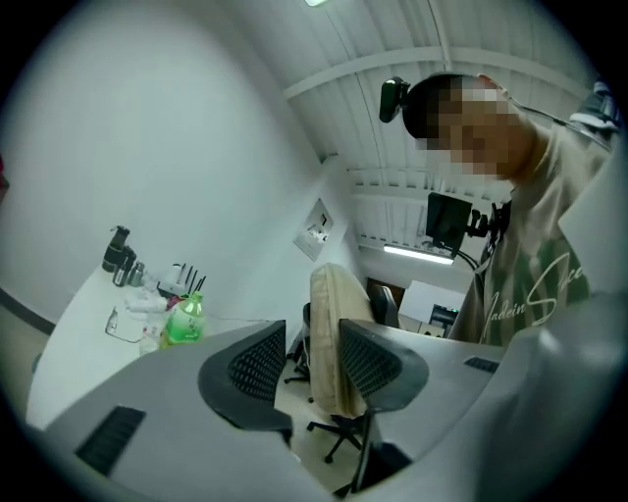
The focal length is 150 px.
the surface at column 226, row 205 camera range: 101 cm
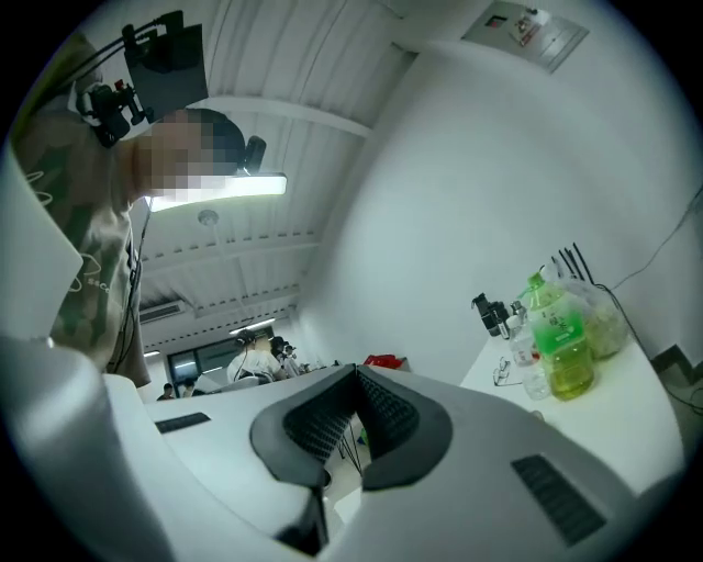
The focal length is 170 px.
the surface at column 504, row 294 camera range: 80 cm
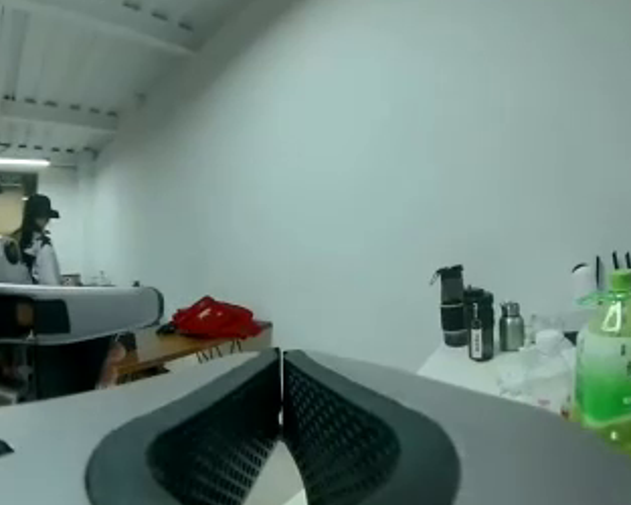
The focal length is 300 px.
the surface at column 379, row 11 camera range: 108 cm
